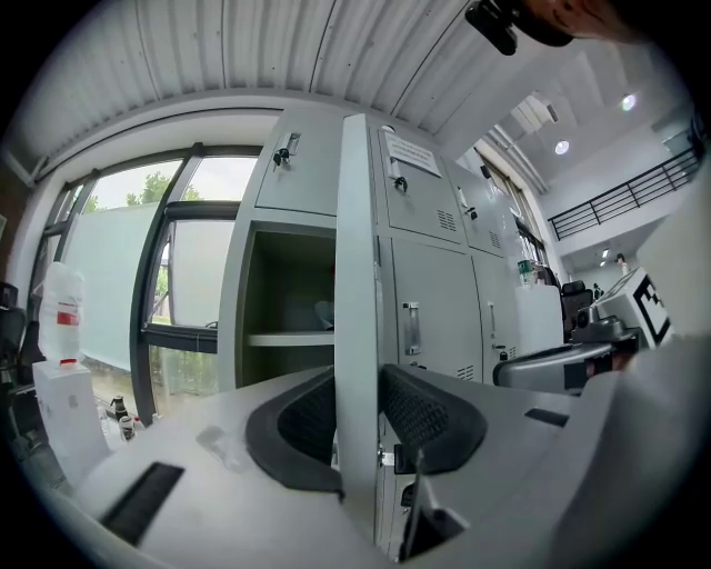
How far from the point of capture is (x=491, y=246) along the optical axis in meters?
0.531

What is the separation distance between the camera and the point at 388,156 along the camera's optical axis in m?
0.440

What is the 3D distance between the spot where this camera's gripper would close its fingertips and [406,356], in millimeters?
242

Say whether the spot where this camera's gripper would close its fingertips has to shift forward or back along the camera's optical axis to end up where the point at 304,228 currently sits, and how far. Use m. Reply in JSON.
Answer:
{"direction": "forward", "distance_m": 0.205}

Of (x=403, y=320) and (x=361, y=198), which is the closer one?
(x=361, y=198)

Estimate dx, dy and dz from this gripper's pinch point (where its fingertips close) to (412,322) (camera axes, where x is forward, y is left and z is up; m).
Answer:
(0.228, -0.106, -0.028)

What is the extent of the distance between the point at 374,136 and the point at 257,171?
40.1 centimetres

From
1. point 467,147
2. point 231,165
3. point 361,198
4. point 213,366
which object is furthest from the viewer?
point 467,147

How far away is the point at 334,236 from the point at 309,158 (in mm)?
215

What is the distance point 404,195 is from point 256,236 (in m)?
0.383

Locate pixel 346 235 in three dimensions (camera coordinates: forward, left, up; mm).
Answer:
(104, 8, 31)

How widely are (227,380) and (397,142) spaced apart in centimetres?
78.1

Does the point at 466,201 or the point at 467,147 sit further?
the point at 467,147

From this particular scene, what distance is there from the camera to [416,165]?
46.8 cm

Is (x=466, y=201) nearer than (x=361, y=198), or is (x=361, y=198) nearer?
(x=361, y=198)

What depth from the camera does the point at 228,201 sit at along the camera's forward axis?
34.95 inches

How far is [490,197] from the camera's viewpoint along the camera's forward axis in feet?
2.170

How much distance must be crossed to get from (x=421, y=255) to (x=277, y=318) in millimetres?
494

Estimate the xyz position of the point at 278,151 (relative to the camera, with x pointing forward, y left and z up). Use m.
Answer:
(0.290, 0.175, 0.290)

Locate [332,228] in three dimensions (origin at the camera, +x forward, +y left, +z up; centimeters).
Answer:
(32.6, 5.1, 11.2)

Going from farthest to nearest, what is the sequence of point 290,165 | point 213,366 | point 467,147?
point 467,147
point 213,366
point 290,165

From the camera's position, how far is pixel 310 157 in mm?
346

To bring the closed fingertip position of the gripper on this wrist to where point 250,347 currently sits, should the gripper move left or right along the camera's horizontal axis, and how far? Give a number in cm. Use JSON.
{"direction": "left", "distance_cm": 22.8}

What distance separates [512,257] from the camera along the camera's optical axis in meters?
0.596

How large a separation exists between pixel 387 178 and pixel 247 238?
377 millimetres

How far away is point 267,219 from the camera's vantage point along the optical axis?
0.928 feet

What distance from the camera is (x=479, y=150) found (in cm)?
286.8
